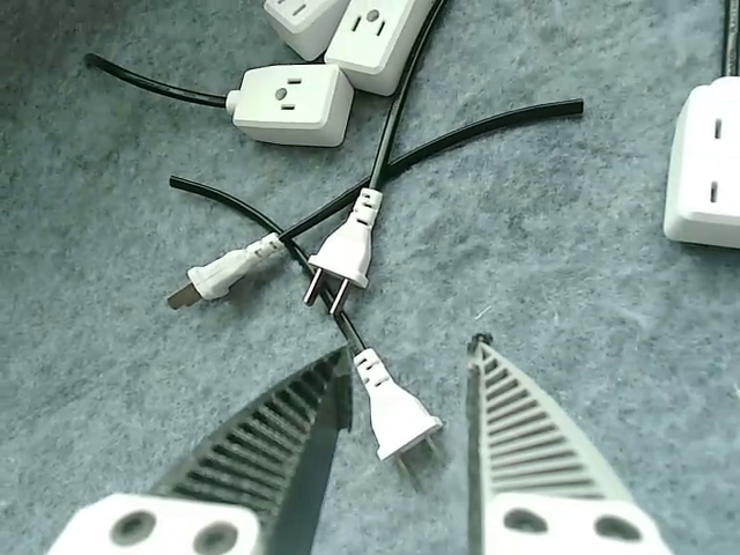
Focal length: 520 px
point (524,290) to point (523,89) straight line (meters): 0.082
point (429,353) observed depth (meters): 0.193
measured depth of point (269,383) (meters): 0.211
